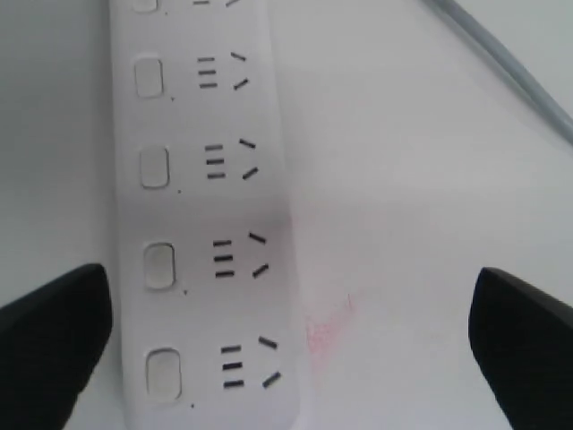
Q: From the wrist camera view, is the power strip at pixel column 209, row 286 on the gripper's left side?
A: yes
Q: How far up or down in the gripper frame must the TCP shift to be aligned with the small white push switch at pixel column 164, row 363?
A: 4.7 cm down
Q: Estimate the camera's range to the small white push switch at pixel column 164, row 363.
A: 17.3 cm
Q: Check whether the small white push switch at pixel column 164, row 363 lies right of the TCP.
A: no
Q: Forward gap along the approach axis between gripper tips and the power strip?
A: 5.5 cm
